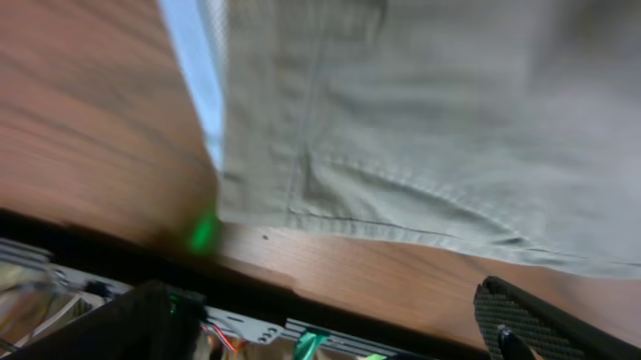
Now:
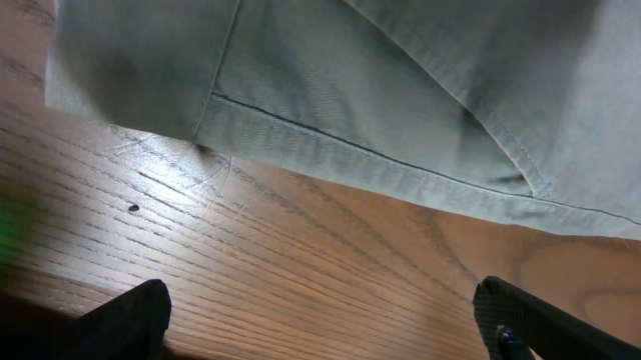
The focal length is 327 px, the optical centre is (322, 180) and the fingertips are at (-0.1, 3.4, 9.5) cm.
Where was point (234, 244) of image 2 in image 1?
[322, 254]
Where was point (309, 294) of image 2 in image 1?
[375, 281]
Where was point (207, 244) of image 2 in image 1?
[307, 253]
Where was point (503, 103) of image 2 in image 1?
[492, 202]
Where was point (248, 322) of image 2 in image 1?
[338, 289]
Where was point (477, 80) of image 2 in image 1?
[462, 193]
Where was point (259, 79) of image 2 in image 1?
[310, 205]
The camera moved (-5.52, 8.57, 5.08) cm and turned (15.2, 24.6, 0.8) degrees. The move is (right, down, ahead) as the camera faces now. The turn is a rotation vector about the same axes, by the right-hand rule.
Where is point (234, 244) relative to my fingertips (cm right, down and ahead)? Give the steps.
Match in image 1: (322, 254)
Lens distortion: small
With the camera's turn undone = (322, 254) rotated by (-15.2, -24.6, -0.8) degrees = (165, 370)
Parallax in y = 370 - 244 = 126 px
Pixels from centre = 370 - 180 = 190 px
Depth = (focal length · move down - pixels from centre · move ahead) / parallax = (327 · 8.57 - 190 · 5.08) / 126 = (2802.39 - 965.2) / 126 = 1837.19 / 126 = 14.6 cm
Right of the camera = (x - centre x) · depth / focal length = (234 - 322) · 14.6 / 327 = -3.9 cm
Down from the camera = (y - centre y) · depth / focal length = (244 - 180) · 14.6 / 327 = 2.9 cm
Offset = (right, down, depth) - fingertips = (-3.9, 2.9, 14.6) - (-0.1, 3.4, 9.5) = (-3.8, -0.5, 5.1) cm
Between the fingers? no
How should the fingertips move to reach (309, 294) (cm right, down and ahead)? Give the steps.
Match in image 1: (375, 281)
Lens distortion: small
With the camera's turn undone = (375, 281) rotated by (-15.2, -24.6, -0.8) degrees = (231, 393)
Parallax in y = 393 - 294 = 99 px
Pixels from centre = 393 - 180 = 213 px
Depth = (focal length · move down - pixels from centre · move ahead) / parallax = (327 · 8.57 - 213 · 5.08) / 99 = (2802.39 - 1082.04) / 99 = 1720.35 / 99 = 17.4 cm
Right of the camera = (x - centre x) · depth / focal length = (309 - 322) · 17.4 / 327 = -0.7 cm
Down from the camera = (y - centre y) · depth / focal length = (294 - 180) · 17.4 / 327 = 6.1 cm
Offset = (right, down, depth) - fingertips = (-0.7, 6.1, 17.4) - (-0.1, 3.4, 9.5) = (-0.6, 2.7, 7.9) cm
Between the fingers? no
